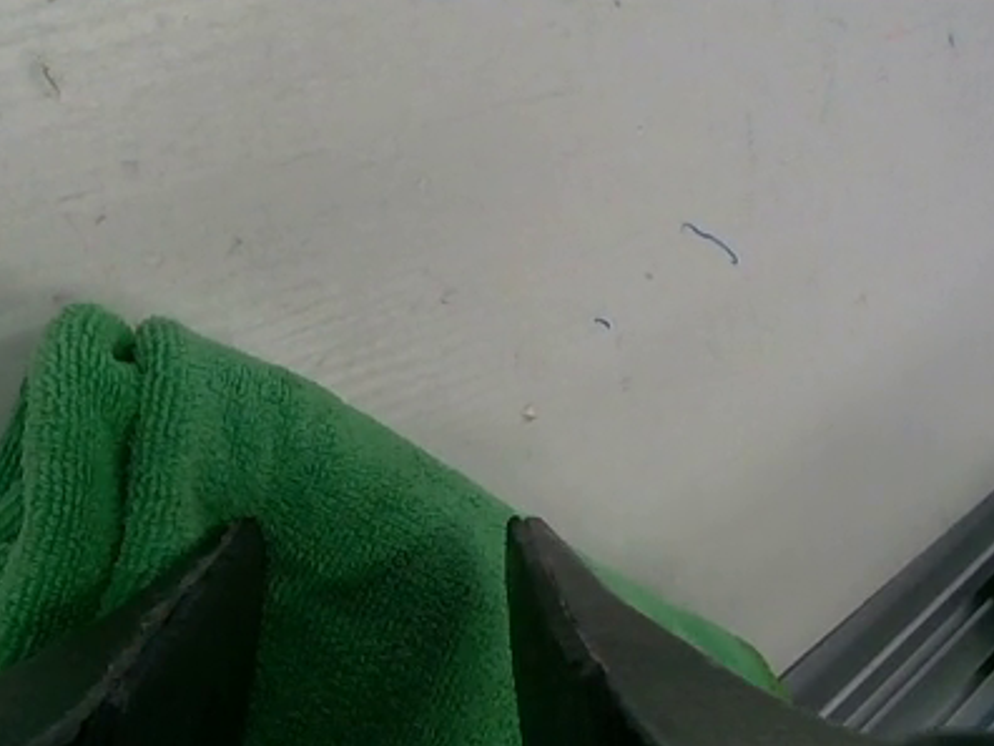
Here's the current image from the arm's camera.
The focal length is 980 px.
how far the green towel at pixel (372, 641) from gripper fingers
It measures 0.020 m.

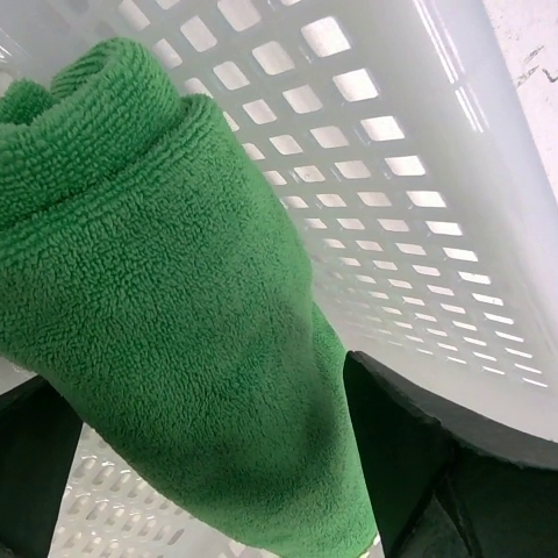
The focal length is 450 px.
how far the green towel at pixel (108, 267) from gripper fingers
It measures 0.078 m.

